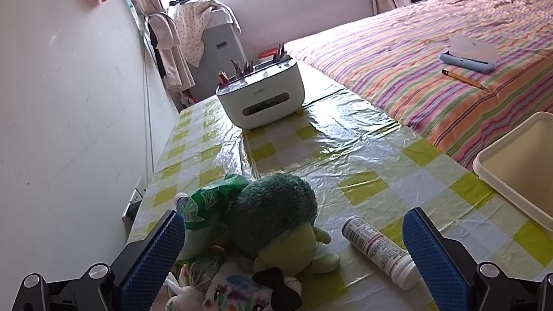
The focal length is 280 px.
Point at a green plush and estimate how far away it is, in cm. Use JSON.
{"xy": [272, 215], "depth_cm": 25.1}
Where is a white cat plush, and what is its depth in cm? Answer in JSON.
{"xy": [254, 308], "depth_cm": 21.0}
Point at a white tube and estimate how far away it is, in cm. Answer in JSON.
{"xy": [397, 264], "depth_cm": 21.8}
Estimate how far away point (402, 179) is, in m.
0.352
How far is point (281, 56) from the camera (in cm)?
68.5
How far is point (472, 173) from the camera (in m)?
0.304
